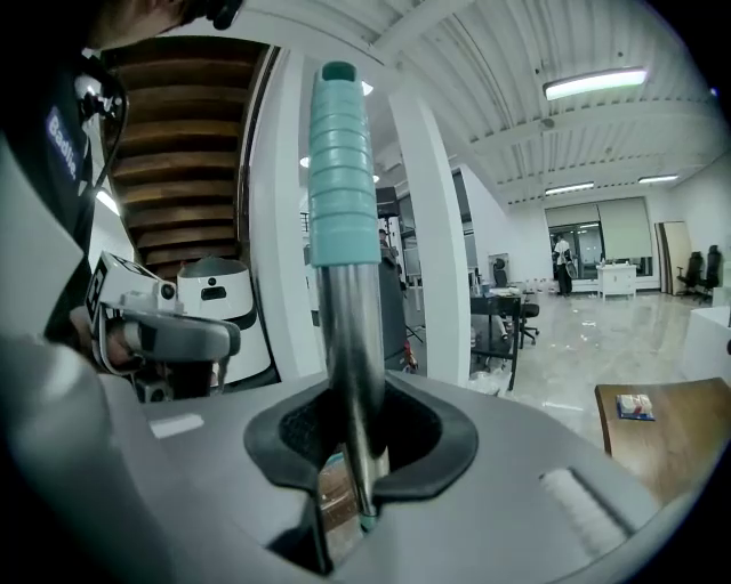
What's the depth to the mop seen at <343, 205>? [centimeters]
5.8
the depth at the white column seen at <440, 228>? [centimeters]
94.8
Given the point at <335, 177> and the point at <452, 161>, return the one closer to the camera.
point at <335, 177>
Q: distance between the mop seen at <343, 205> and the white column seen at <440, 228>? [centimeters]
104.3
